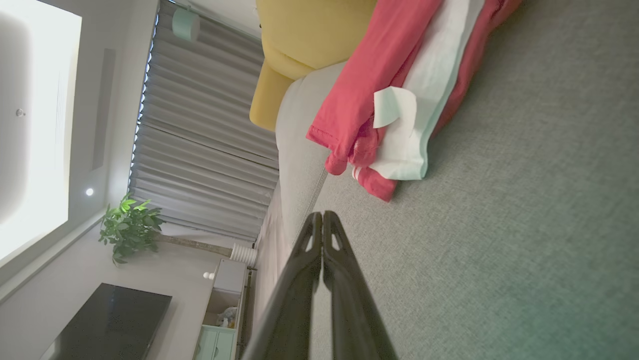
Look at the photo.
pixel x=58, y=156 depth estimate: 2.5 m
pixel x=347, y=126 z-depth: 0.2 m
straight-line distance pixel x=74, y=318 to pixel x=327, y=246: 3.1 m
pixel x=261, y=206 depth value: 4.0 m
farther target (pixel x=327, y=246, pixel x=235, y=21): pixel x=235, y=21
farther target (pixel x=74, y=318, pixel x=444, y=161): pixel x=74, y=318
